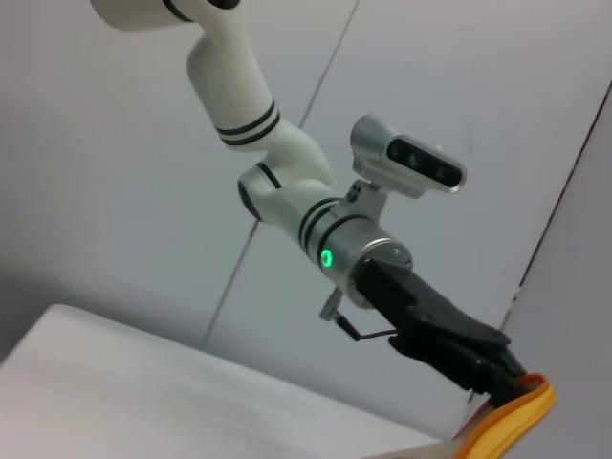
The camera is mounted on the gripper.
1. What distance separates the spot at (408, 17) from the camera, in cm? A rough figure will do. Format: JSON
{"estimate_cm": 85}
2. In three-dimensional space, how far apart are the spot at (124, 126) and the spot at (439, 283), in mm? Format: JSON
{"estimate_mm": 532}
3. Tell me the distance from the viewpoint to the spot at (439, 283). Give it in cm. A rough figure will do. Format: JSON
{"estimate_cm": 94}
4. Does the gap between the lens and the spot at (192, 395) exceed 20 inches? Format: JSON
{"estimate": true}
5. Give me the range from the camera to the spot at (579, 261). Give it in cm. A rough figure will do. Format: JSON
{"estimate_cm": 89}
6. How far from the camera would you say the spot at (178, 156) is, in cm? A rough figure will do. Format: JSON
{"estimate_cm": 81}
